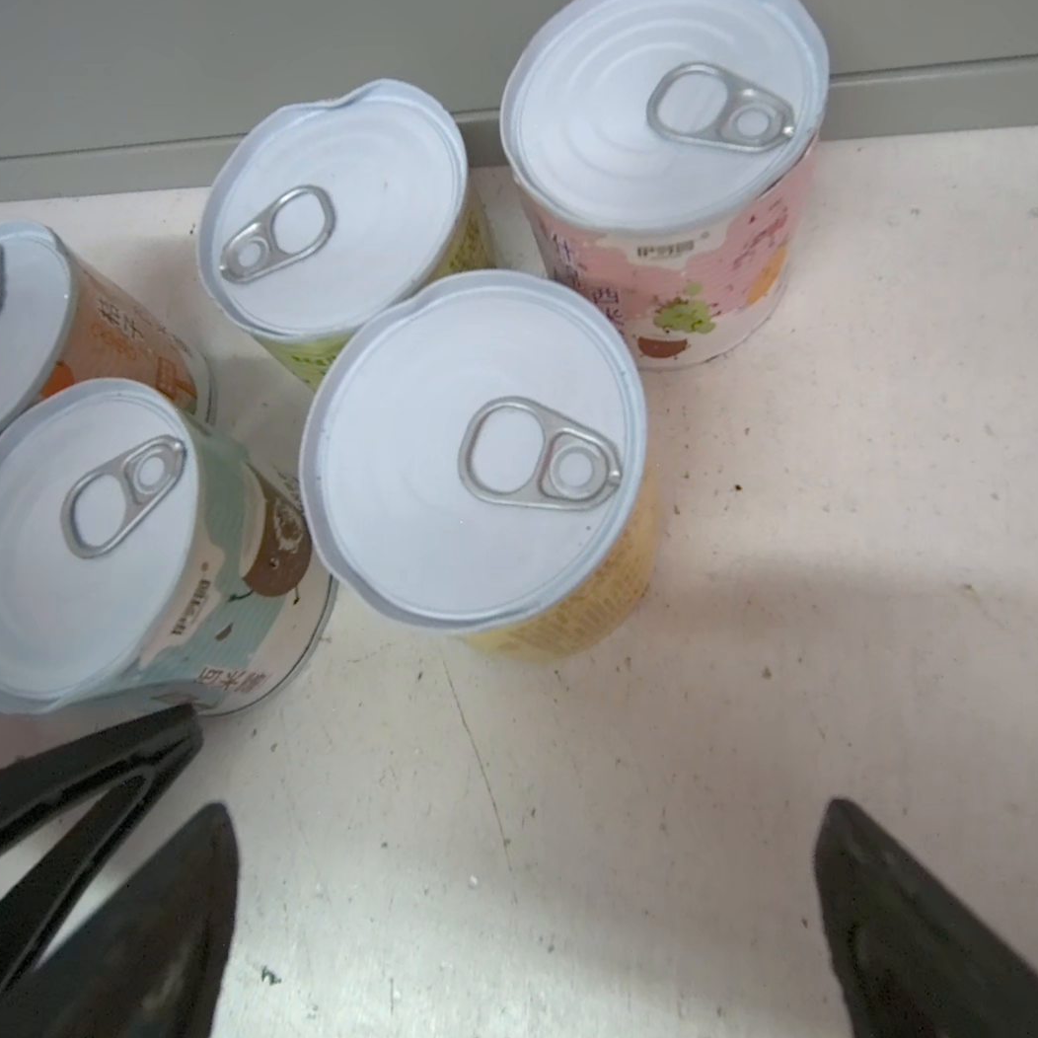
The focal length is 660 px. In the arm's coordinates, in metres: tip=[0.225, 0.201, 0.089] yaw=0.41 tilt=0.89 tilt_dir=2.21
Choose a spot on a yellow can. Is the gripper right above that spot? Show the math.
Yellow can: at (478, 484)
Spot straight below the gripper: (593, 803)
Error right in the image: about -0.011 m
Error up in the image: about 0.058 m
Image right, in the arm's axes = (cos(yaw), sin(yaw)) = (cos(0.41), sin(0.41)) = (0.917, 0.399)
Image up, in the arm's axes = (-sin(yaw), cos(yaw)) = (-0.399, 0.917)
Move = error right * image right + error up * image up = -0.011 * (0.917, 0.399) + 0.058 * (-0.399, 0.917) = (-0.033, 0.049) m
Target = tip + move = (0.225, 0.201) + (-0.033, 0.049) = (0.192, 0.250) m
Distance to move = sqrt((-0.033)^2 + 0.049^2) = 0.059 m
Lined up (within 0.02 m)? 0.059 >= 0.02, so no
